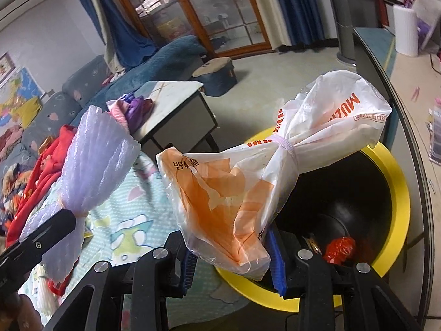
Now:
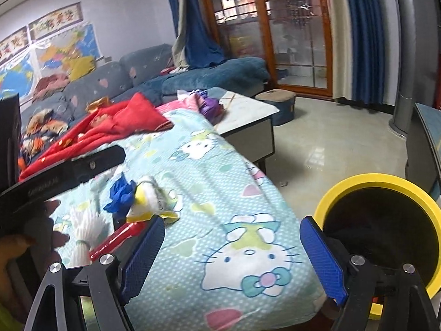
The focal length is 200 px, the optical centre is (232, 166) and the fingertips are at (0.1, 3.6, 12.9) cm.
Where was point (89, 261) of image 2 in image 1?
[50, 291]
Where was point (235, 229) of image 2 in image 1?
[117, 237]
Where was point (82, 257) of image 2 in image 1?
[44, 292]
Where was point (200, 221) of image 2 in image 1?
[101, 235]
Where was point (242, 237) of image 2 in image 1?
[121, 243]
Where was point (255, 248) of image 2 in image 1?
[128, 252]
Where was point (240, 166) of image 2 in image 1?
[131, 170]
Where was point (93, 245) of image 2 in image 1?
[51, 275]
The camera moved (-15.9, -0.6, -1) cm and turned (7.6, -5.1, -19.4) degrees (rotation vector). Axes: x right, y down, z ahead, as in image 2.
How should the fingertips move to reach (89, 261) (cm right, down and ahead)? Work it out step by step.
Match in image 1: (50, 291)
Lens distortion: too large to triangulate
Depth ≈ 19.1 cm
Right of the camera ≈ -18.9 cm
Down from the camera ≈ 12.5 cm
From the fingertips = (right, down, depth) - fingertips = (-18.9, 12.5, 19.1) - (0.1, 3.6, 12.9) = (-19.0, 8.9, 6.2) cm
Between the fingers? no
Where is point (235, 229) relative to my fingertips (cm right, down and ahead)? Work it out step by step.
Match in image 1: (117, 237)
Lens distortion: too large to triangulate
Depth ≈ 23.1 cm
Right of the camera ≈ 0.3 cm
Down from the camera ≈ 7.5 cm
From the fingertips = (right, down, depth) - fingertips = (0.3, 7.5, 23.1) - (0.1, 3.6, 12.9) = (0.2, 3.9, 10.2) cm
Between the fingers? no
